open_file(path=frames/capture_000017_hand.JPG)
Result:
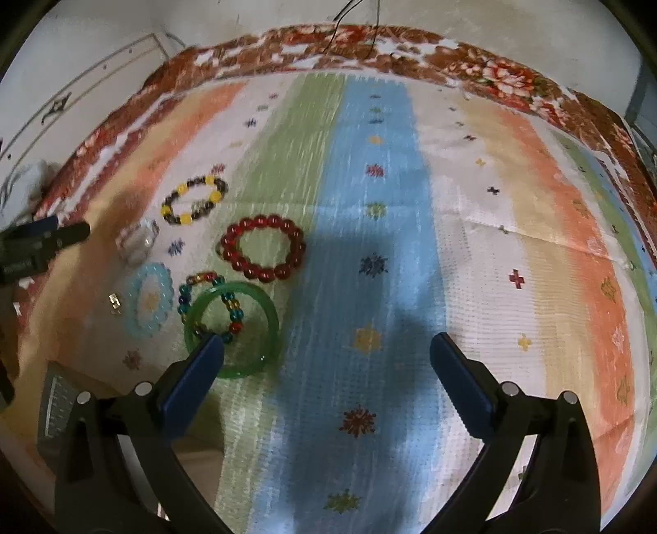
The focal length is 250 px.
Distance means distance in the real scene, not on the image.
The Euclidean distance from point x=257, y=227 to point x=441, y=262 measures 17 centimetres.
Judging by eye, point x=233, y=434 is 14 centimetres from the camera.
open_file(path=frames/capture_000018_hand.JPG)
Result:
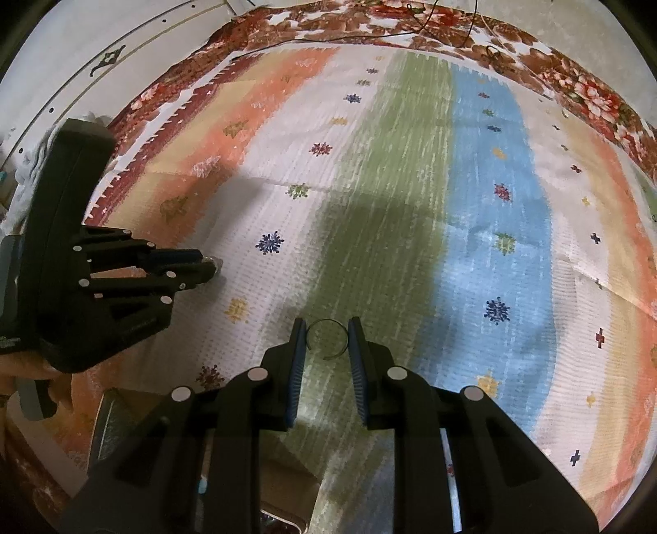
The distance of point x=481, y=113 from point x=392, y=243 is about 26 centimetres.
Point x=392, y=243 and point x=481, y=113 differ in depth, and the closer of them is point x=392, y=243.
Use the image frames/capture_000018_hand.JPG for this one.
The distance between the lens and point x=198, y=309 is 18 centimetres.
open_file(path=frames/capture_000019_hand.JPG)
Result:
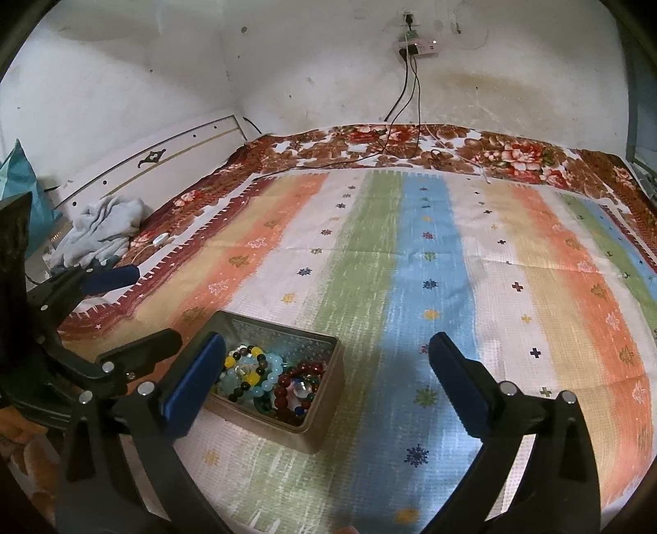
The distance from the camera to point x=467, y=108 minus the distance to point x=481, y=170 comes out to 12 centimetres.
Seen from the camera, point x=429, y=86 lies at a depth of 81 centimetres.
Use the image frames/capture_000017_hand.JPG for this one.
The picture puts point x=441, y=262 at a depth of 20 centimetres.
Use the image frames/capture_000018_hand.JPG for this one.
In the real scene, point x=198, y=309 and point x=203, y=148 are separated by 22 centimetres, point to point.
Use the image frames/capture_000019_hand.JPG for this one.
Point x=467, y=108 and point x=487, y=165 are 34 centimetres apart.
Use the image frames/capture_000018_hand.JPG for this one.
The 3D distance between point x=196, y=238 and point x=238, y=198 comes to 5 centimetres.
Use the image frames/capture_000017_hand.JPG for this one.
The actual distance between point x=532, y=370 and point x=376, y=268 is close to 17 centimetres.
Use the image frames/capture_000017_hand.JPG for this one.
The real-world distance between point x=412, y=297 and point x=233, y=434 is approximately 17 centimetres.
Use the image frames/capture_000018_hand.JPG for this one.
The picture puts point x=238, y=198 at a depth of 23 centimetres.
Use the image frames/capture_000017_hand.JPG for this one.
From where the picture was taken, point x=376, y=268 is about 20 centimetres away.
